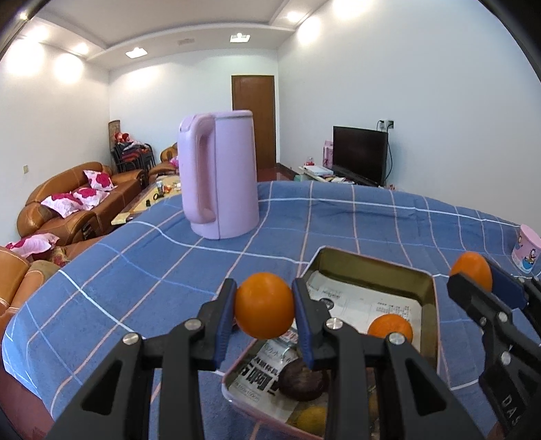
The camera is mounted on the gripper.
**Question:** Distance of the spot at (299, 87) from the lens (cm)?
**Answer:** Somewhere near 287.9cm.

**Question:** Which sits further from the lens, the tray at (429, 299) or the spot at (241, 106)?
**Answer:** The spot at (241, 106) is deeper.

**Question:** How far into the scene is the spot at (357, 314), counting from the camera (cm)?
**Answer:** Looks like 20.2cm.

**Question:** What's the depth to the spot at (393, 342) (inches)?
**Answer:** About 2.3in.

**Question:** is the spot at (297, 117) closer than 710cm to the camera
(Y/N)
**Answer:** Y

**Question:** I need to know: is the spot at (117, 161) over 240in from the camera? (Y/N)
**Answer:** N

